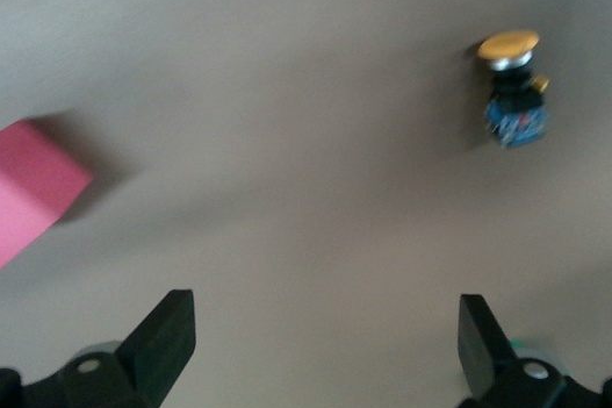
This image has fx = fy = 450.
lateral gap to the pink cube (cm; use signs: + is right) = -18
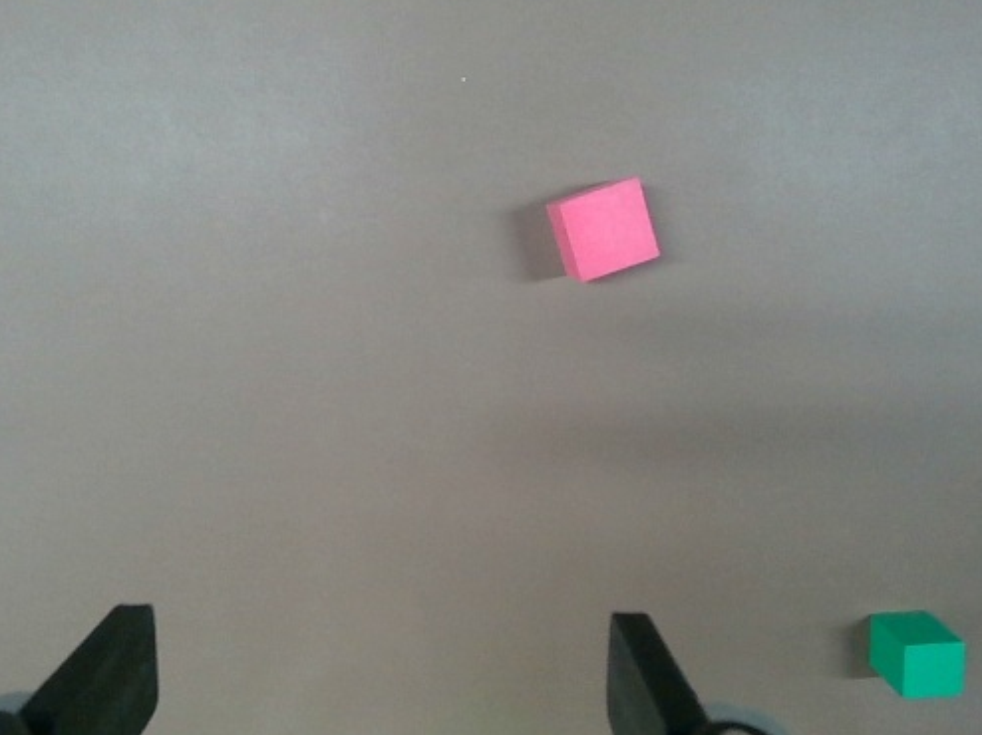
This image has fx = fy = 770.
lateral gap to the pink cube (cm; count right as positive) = +13
